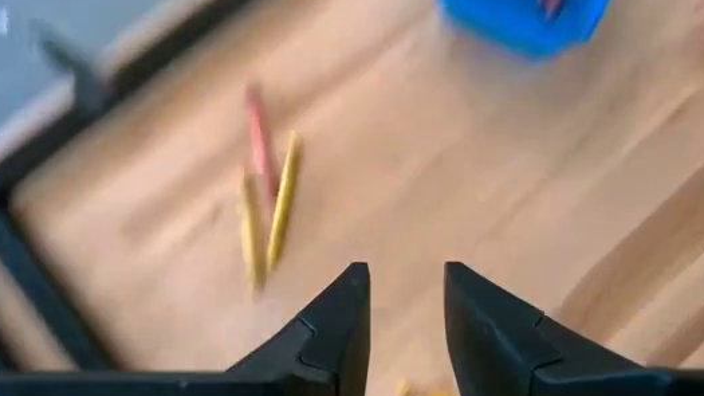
Seen from the camera, of the spot at pixel (606,363) and the spot at pixel (326,36) the further one is the spot at pixel (326,36).
The distance from the camera to the spot at pixel (325,168) is 0.326 m.
The depth at the spot at pixel (183,62) is 0.345 m.
The camera's distance to the spot at pixel (322,146) comes out to 0.328 m.
Measured point to point, the spot at pixel (325,168) and the spot at pixel (593,328) are 0.223 m apart.
